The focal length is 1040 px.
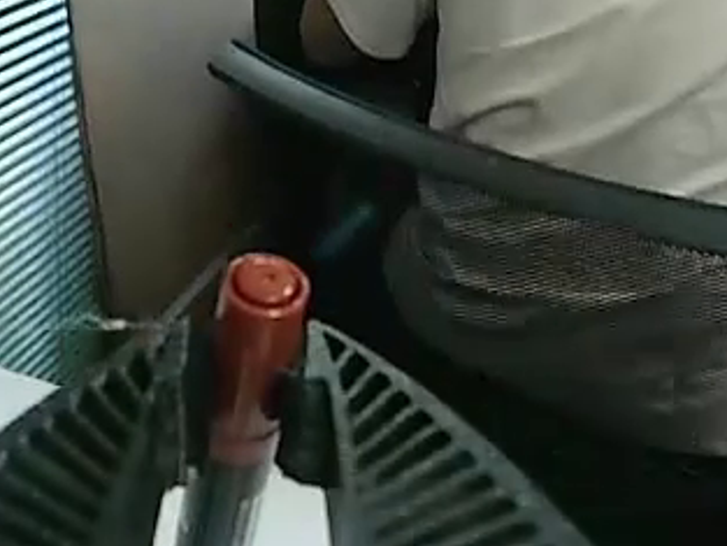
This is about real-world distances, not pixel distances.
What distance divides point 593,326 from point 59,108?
70.0 centimetres

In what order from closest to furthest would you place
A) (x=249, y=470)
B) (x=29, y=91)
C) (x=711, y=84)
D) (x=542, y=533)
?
(x=542, y=533) < (x=249, y=470) < (x=711, y=84) < (x=29, y=91)

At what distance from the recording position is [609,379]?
893 millimetres

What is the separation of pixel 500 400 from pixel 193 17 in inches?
25.05

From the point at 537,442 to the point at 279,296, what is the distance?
80.9 centimetres

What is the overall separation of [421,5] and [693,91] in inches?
9.24

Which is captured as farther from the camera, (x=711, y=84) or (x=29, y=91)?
(x=29, y=91)

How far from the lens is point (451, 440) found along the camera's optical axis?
0.369 ft

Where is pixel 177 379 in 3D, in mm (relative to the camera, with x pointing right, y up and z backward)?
(-22, -13, -124)

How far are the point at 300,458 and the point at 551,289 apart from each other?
0.766 metres

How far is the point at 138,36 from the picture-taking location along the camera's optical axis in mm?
1151

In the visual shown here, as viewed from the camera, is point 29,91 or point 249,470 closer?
point 249,470

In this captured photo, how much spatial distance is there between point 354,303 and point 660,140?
308 millimetres

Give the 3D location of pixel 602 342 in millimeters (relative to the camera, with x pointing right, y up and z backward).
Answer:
(194, -56, -877)

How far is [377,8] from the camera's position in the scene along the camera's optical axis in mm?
898

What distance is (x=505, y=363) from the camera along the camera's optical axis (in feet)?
3.030

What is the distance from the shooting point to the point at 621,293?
0.852m

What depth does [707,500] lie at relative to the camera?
2.953 feet

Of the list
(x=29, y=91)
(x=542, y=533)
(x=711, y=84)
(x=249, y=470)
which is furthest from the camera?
(x=29, y=91)

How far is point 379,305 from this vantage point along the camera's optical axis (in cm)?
97.3

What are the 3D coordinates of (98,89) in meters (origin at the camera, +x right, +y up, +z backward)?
(-0.283, 0.196, -1.094)

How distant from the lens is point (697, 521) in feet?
2.981

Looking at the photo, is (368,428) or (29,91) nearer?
(368,428)
